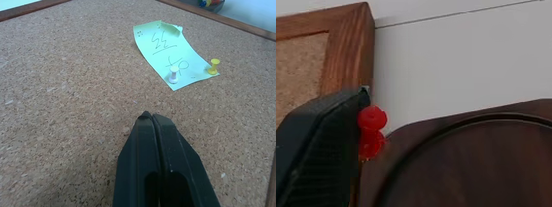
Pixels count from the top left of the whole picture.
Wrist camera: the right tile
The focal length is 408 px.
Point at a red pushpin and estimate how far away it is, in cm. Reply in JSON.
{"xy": [370, 126], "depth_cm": 9.4}
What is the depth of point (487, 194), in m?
0.141
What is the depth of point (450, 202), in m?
0.140
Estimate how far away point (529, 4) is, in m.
0.219
